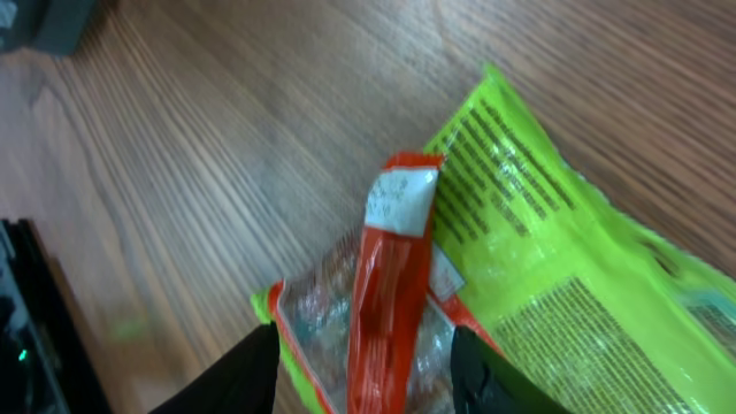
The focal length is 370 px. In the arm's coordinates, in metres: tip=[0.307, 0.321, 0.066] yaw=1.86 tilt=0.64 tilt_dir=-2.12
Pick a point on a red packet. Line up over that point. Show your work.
Red packet: at (392, 277)
Where the gripper would land: (423, 303)
Gap right in the image ≈ -0.009 m
Gap up in the image ≈ 0.010 m
Image right, in the arm's axes = (cos(yaw), sin(yaw)) = (cos(1.86), sin(1.86)) = (-0.285, 0.958)
Image up, in the arm's axes = (-sin(yaw), cos(yaw)) = (-0.958, -0.285)
Move = gap right × image right + gap up × image up = -0.009 × (-0.285, 0.958) + 0.010 × (-0.958, -0.285) = (-0.007, -0.011) m
Goal = tip + move = (0.307, 0.321) + (-0.007, -0.011) = (0.300, 0.310) m
Length of the move = √((-0.007)² + (-0.011)²) = 0.013 m
Lined up to begin with (within 0.02 m)? 0.013 < 0.02, so yes
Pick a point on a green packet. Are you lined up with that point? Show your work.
Green packet: at (604, 311)
Where the gripper would land: (423, 303)
Gap right in the image ≈ 0.059 m
Gap up in the image ≈ 0.000 m
Image right, in the arm's axes = (cos(yaw), sin(yaw)) = (cos(1.86), sin(1.86)) = (-0.285, 0.958)
Image up, in the arm's axes = (-sin(yaw), cos(yaw)) = (-0.958, -0.285)
Move = gap right × image right + gap up × image up = 0.059 × (-0.285, 0.958) + 0.000 × (-0.958, -0.285) = (-0.017, 0.057) m
Goal = tip + move = (0.307, 0.321) + (-0.017, 0.057) = (0.290, 0.378) m
Length of the move = √((-0.017)² + 0.057²) = 0.059 m
Lined up (within 0.02 m)? 0.059 ≥ 0.02, so no
